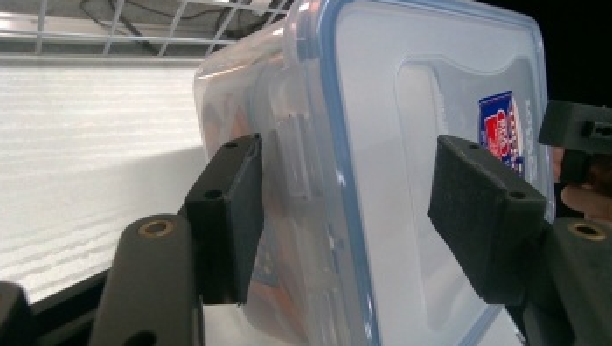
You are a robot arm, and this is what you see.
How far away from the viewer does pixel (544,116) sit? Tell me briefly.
The scene depth at pixel (544,116) is 7.6 inches.
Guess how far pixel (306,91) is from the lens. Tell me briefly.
The z-distance from the camera to pixel (306,91) is 3.4 inches.
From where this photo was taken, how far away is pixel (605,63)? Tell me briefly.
Measured from the camera, pixel (605,63) is 38.7 inches away.
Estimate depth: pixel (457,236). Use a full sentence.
From the viewpoint of this photo, pixel (457,236) is 3.6 inches away.
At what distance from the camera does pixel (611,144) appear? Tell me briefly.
Looking through the camera, pixel (611,144) is about 7.6 inches away.
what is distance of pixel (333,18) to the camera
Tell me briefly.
Measured from the camera, pixel (333,18) is 3.4 inches away.
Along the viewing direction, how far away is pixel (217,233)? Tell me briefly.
Along the camera's viewing axis, pixel (217,233) is 3.1 inches out.
